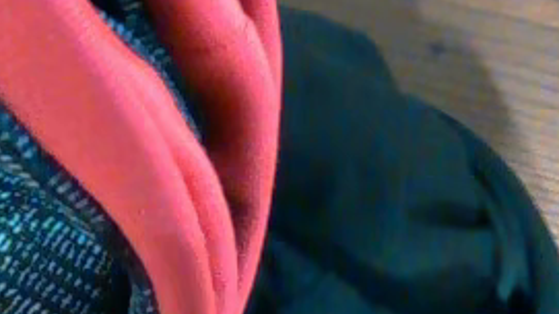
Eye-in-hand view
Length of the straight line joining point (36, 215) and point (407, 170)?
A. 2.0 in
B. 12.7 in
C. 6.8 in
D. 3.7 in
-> C
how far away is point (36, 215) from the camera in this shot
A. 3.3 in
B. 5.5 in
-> A
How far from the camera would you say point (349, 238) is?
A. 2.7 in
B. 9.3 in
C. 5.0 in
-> B
